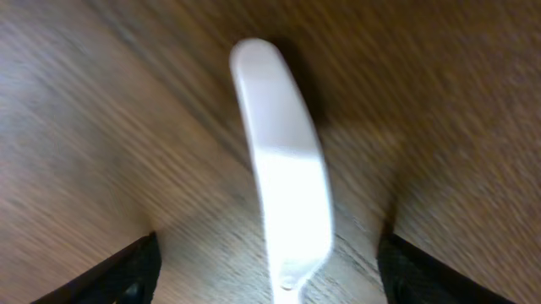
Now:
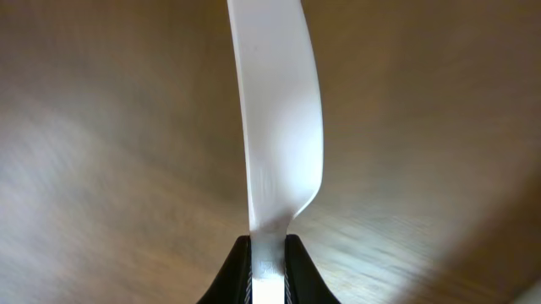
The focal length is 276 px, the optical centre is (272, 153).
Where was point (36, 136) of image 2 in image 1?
[24, 56]
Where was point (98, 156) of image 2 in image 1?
[134, 126]
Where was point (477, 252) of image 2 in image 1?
out of view
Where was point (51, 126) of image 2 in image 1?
[61, 46]
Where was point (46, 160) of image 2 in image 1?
[28, 106]
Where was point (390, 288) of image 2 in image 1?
out of view
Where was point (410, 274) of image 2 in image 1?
out of view
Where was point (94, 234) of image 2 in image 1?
[77, 247]
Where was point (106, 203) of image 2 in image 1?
[119, 206]
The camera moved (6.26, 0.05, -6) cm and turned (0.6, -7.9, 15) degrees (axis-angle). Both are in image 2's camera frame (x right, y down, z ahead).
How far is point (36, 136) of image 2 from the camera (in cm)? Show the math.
Same point in image 1: (24, 56)
Lens distortion: small
Corrected for the turn = (24, 56) rotated by (-0.6, 7.9, -15) degrees = (72, 125)
Disparity in x = 72 - 36 = 36 px
Pixels from centre = 72 - 272 = -200 px
Depth = (focal length * move right - pixels from centre * move ahead) / disparity = (276 * 6.26 - (-200) * (-6)) / 36 = (1727.76 - 1200) / 36 = 527.76 / 36 = 14.7 cm
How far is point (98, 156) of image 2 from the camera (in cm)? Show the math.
Same point in image 1: (134, 126)
Lens distortion: small
Corrected for the turn = (134, 126) rotated by (-0.6, 7.9, -15) degrees = (177, 160)
Disparity in x = 177 - 98 = 79 px
Pixels from centre = 177 - 272 = -95 px
Depth = (focal length * move right - pixels from centre * move ahead) / disparity = (276 * 6.26 - (-95) * (-6)) / 79 = (1727.76 - 570) / 79 = 1157.76 / 79 = 14.7 cm
